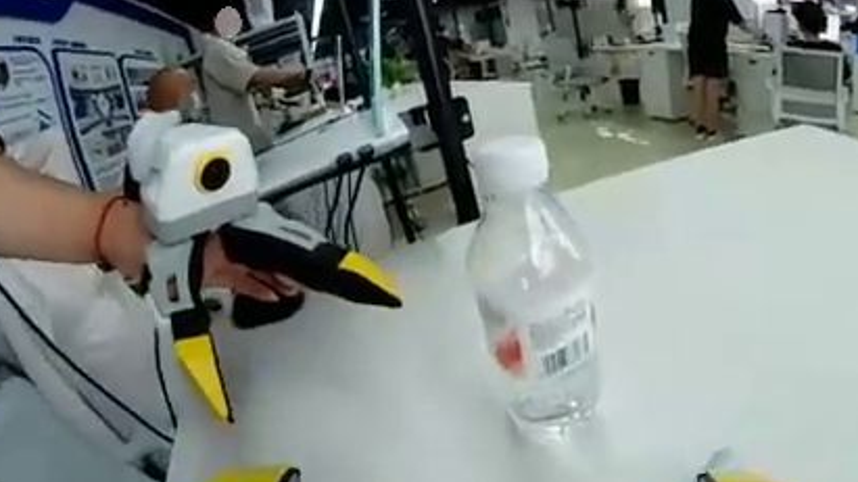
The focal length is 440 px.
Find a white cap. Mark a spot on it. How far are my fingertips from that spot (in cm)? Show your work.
Where the fingertips would meet: at (529, 463), depth ≈ 12.8 cm
White cap: at (510, 163), depth ≈ 17.6 cm
Forward = object depth - fingertip depth = 17.6 - 12.8 = 4.8 cm
Right of the fingertips ≈ -0.4 cm
Down from the fingertips ≈ -10.4 cm
Distance = √(forward² + right² + down²) = √(4.8² + (-0.4)² + (-10.4)²) = 11.5 cm
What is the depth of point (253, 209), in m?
0.27
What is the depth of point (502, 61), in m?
4.86
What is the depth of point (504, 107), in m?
1.88
